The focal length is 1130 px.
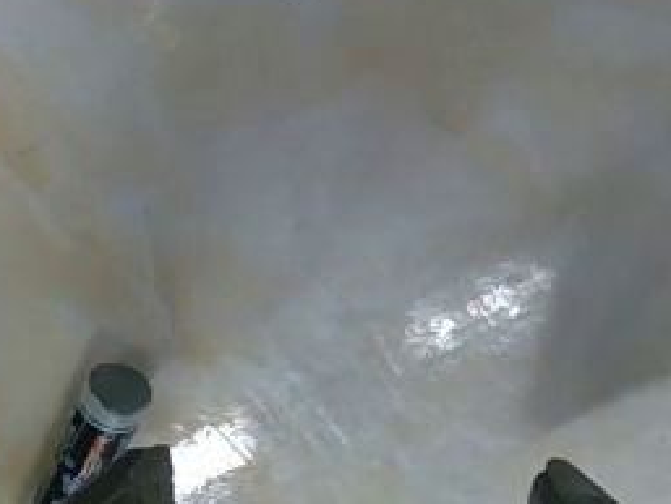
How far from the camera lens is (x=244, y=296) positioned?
0.503 ft

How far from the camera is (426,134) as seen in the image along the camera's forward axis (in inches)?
5.39

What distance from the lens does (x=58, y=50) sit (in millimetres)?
140

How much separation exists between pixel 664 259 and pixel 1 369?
0.315ft

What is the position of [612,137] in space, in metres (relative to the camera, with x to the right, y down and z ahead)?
(0.032, -0.013, 0.133)

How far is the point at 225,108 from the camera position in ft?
0.46

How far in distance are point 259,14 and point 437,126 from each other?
2.5 cm

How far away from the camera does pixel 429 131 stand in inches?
5.37

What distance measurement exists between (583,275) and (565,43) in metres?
0.03

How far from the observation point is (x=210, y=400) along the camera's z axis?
0.536ft

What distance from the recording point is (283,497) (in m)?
0.17

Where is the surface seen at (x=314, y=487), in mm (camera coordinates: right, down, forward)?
(-3, 36, 169)

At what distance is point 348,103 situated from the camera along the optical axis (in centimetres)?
13.6

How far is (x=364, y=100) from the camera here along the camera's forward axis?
0.447 ft

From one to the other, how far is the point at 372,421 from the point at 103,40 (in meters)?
0.06

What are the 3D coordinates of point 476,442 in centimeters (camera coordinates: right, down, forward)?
(2.0, 2.7, 15.9)
